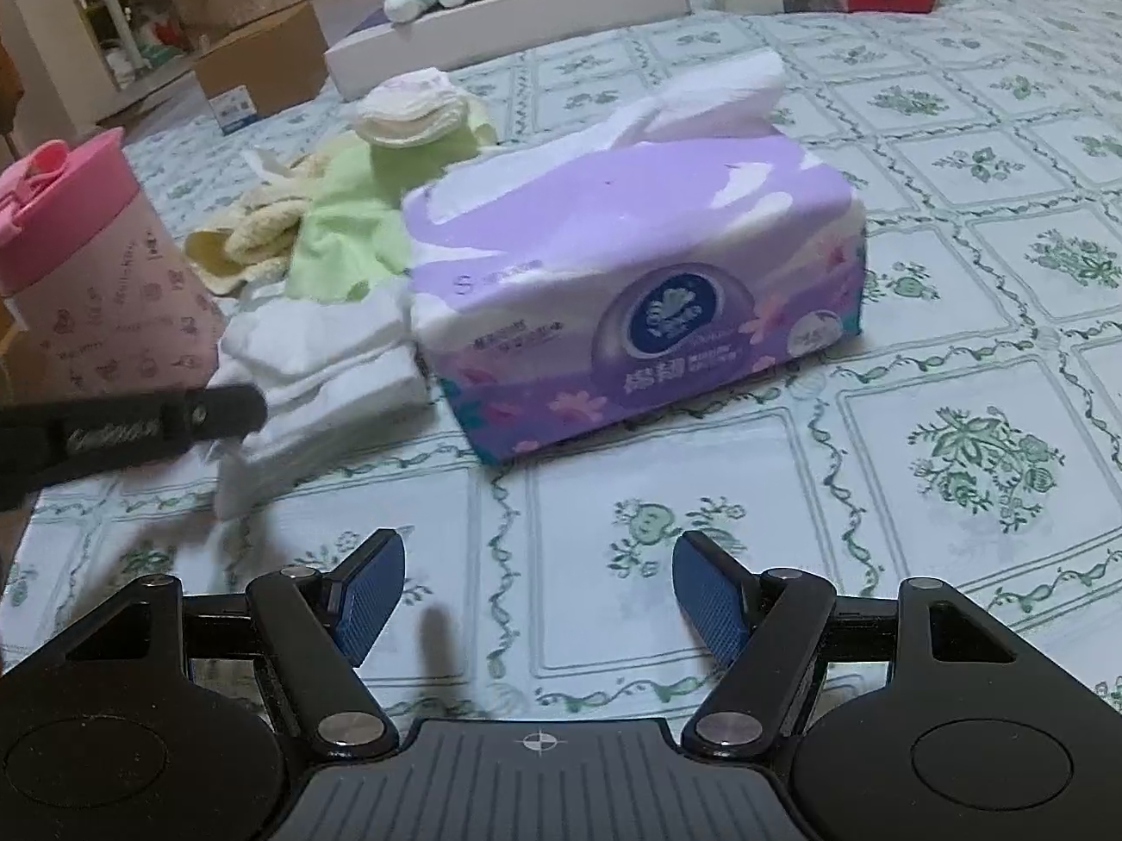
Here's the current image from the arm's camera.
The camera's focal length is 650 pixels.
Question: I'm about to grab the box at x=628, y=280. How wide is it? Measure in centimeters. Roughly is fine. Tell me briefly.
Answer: That'd be about 8 cm.

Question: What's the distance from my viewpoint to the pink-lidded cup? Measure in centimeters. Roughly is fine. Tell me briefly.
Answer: Somewhere near 20 cm.

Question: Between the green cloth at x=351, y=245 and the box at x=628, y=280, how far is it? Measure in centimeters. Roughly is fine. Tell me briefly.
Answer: Best guess: 17 cm.

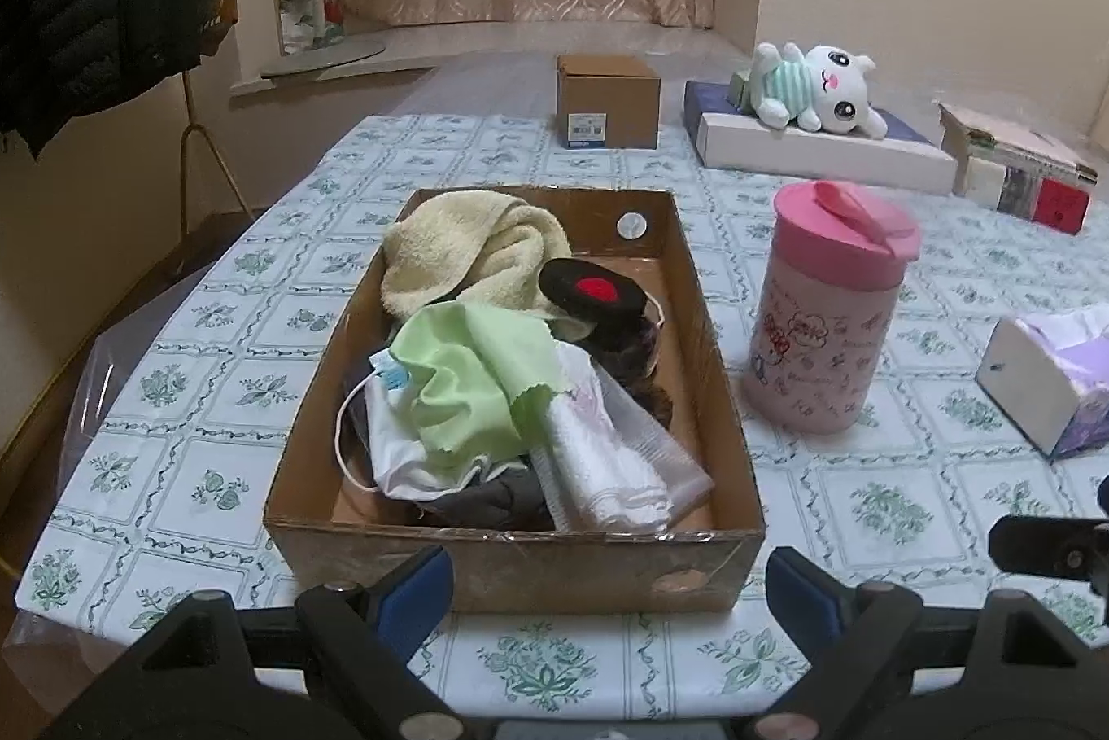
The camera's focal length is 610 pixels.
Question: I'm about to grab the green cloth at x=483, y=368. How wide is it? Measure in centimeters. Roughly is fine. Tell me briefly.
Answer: That'd be about 7 cm.

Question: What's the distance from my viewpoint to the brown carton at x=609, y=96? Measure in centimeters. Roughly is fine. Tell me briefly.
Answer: Somewhere near 71 cm.

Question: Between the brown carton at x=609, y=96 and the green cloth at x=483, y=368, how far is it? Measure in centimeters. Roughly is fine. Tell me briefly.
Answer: Best guess: 57 cm.

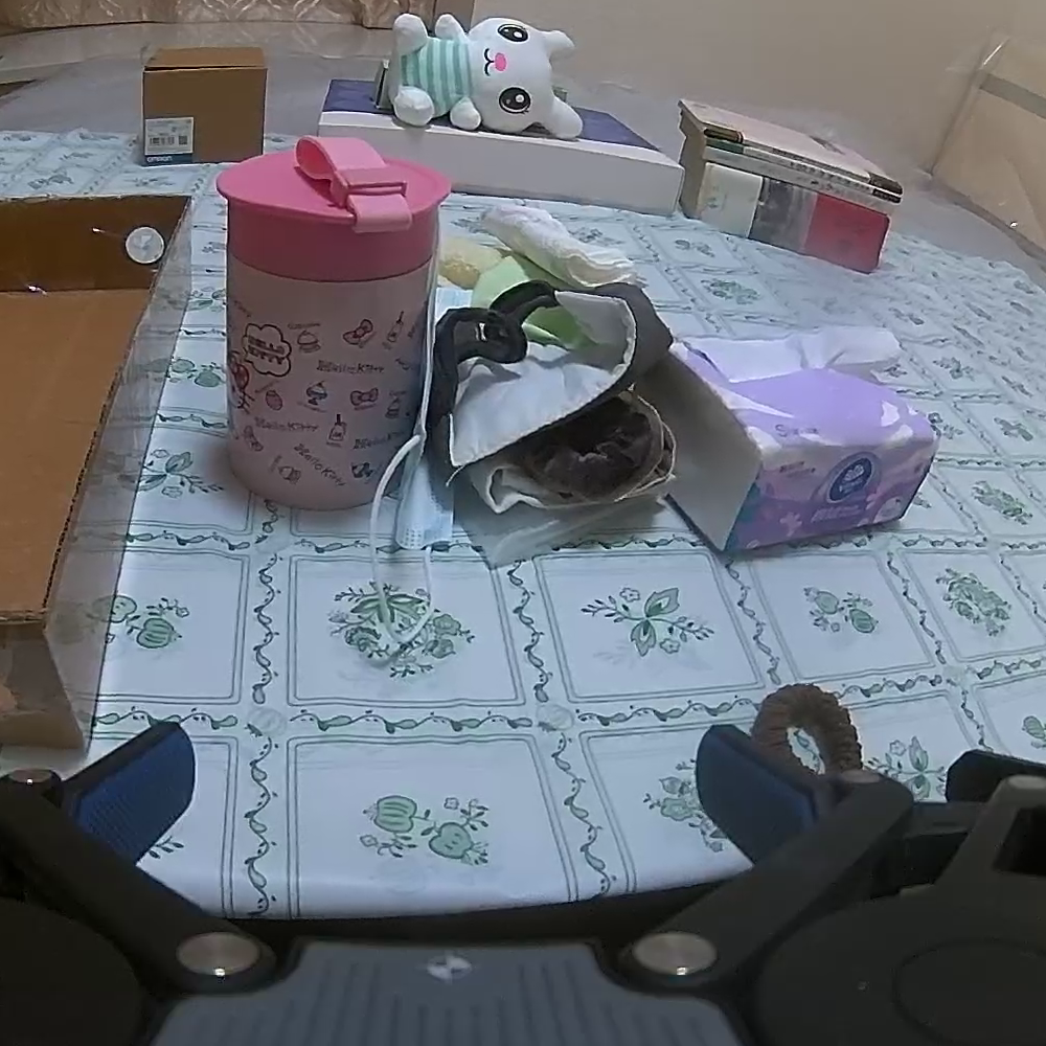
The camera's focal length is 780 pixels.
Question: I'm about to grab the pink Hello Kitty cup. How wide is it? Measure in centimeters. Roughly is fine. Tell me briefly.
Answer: That'd be about 8 cm.

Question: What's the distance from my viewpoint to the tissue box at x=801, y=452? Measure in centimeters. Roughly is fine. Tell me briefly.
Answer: Somewhere near 31 cm.

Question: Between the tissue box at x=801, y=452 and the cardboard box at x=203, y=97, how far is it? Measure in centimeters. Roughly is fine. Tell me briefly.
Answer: Best guess: 64 cm.

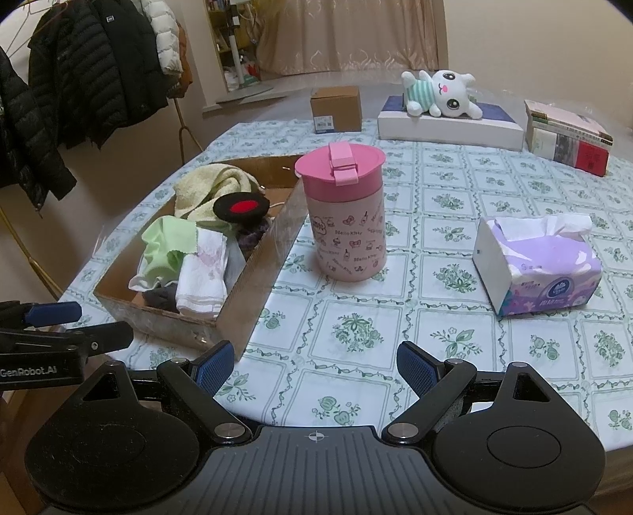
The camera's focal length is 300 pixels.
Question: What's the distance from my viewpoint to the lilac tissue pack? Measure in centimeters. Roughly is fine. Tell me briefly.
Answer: Somewhere near 23 cm.

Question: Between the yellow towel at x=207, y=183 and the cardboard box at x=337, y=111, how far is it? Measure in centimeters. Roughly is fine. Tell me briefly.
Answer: Best guess: 44 cm.

